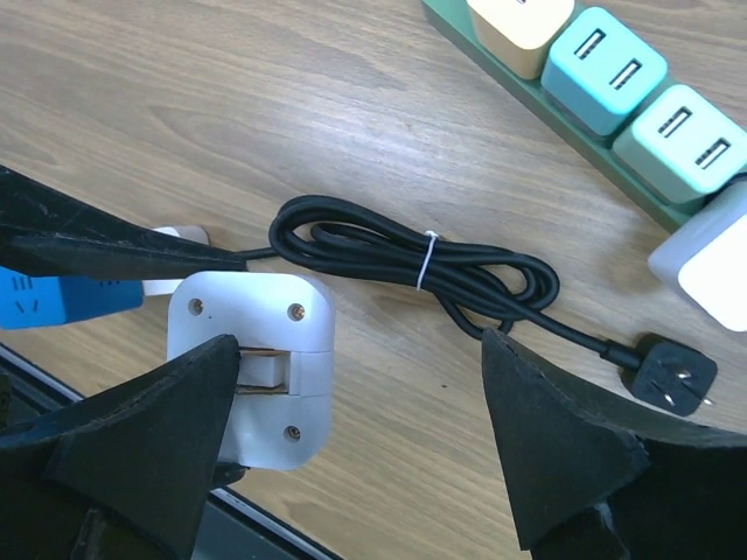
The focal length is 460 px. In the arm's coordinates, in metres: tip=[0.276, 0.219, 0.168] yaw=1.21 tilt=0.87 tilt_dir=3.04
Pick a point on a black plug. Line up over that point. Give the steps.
Black plug: pixel (677, 376)
Spot straight below the gripper: (437, 305)
Gap right in the image: about 0.126 m
Gap up in the image: about -0.034 m
Image right, in the arm's axes = (cos(yaw), sin(yaw)) = (cos(1.21), sin(1.21)) = (0.353, 0.936)
Image up, in the arm's axes = (-sin(yaw), cos(yaw)) = (-0.936, 0.353)
Move = gap right * image right + gap up * image up = 0.126 * (0.353, 0.936) + (-0.034) * (-0.936, 0.353) = (0.076, 0.106) m
New position = tip + move = (0.276, 0.219) + (0.076, 0.106) = (0.352, 0.325) m
Length of the move = sqrt(0.076^2 + 0.106^2) = 0.130 m
Already lined up (within 0.02 m)? 0.130 >= 0.02, so no
